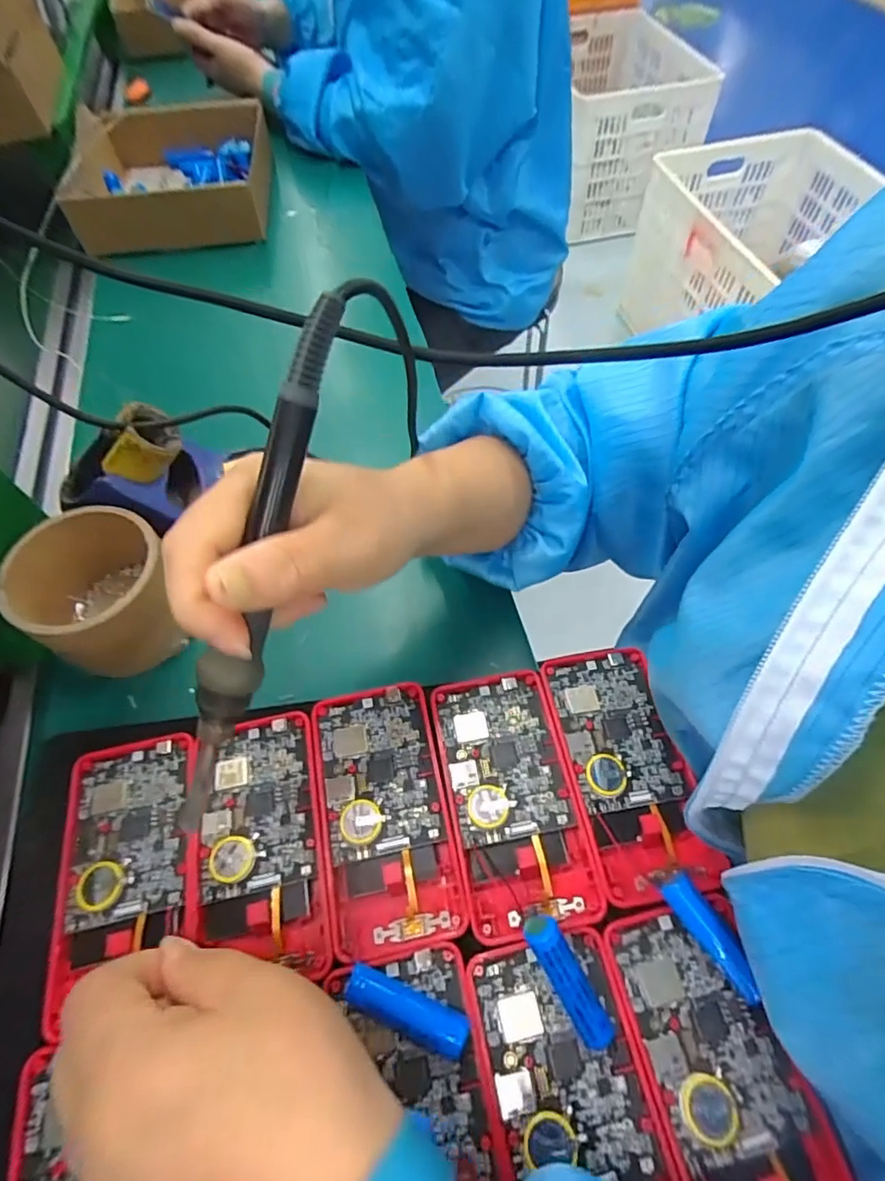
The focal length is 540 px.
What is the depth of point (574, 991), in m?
0.214
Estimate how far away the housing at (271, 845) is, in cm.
27.2
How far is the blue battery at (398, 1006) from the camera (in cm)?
22.8
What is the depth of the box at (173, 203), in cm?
60.7
